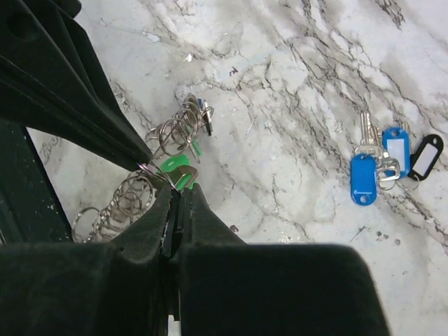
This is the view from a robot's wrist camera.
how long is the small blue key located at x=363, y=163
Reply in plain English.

Roughly 48mm.

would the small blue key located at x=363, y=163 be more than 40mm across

no

